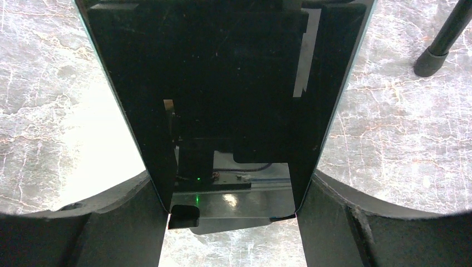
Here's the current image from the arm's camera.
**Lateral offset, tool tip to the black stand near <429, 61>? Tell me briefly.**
Probably 165 mm right.

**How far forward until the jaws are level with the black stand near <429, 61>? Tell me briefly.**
About 92 mm.

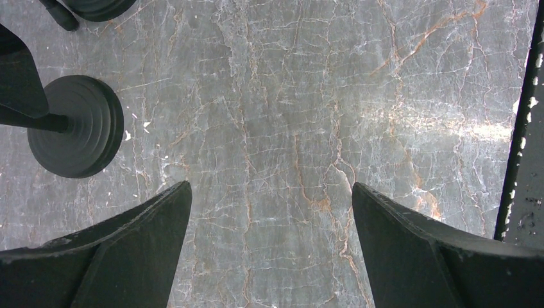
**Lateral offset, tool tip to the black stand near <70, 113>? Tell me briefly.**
Probably 214 mm left.

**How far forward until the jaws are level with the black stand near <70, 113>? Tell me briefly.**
About 139 mm.

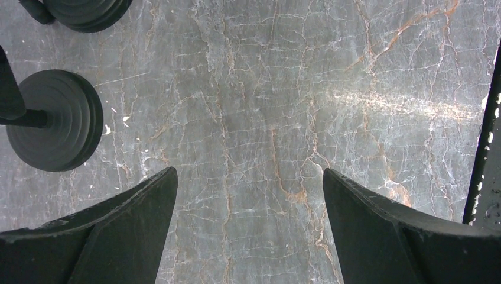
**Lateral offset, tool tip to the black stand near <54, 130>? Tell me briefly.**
Probably 210 mm left.

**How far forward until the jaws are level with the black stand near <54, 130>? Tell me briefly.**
About 102 mm.

